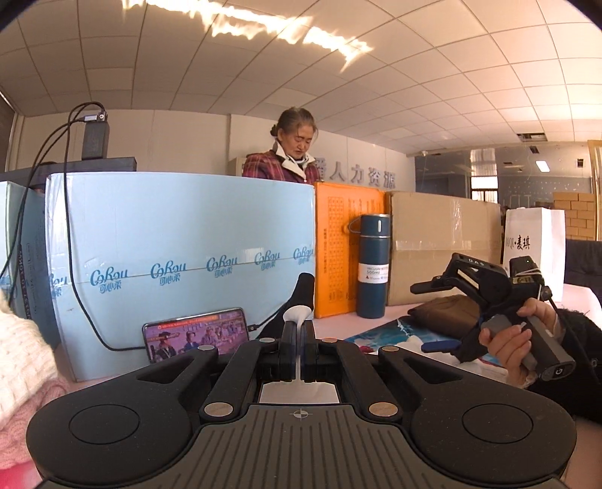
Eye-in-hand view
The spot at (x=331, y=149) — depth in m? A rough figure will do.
5.0
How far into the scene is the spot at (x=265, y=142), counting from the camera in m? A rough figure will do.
4.2
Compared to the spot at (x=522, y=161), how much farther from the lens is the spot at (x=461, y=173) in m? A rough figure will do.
1.1
